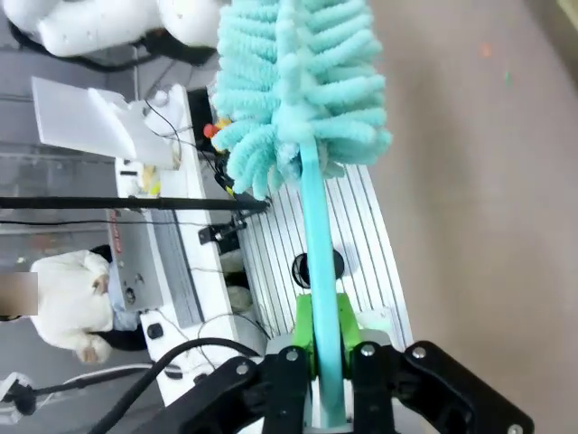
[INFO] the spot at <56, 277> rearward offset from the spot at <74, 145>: 29.1 inches
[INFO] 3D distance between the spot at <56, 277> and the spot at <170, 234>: 32.6 inches
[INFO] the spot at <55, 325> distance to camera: 50.1 inches
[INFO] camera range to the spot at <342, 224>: 28.9 inches
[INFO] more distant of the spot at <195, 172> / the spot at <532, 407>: the spot at <195, 172>
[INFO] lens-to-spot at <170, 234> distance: 39.9 inches
